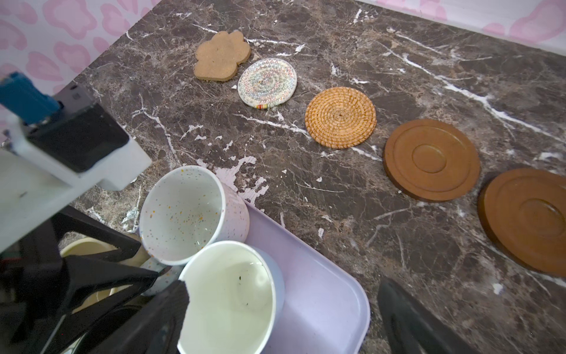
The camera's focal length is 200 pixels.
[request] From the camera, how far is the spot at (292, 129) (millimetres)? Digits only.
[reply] 319
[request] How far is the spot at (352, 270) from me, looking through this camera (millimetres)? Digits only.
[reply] 238
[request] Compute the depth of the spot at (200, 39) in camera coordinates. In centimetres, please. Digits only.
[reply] 43.4
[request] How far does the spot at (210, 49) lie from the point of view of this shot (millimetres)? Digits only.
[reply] 407
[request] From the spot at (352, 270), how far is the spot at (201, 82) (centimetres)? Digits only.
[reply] 39.5
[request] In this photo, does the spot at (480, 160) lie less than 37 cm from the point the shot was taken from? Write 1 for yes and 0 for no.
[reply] 1
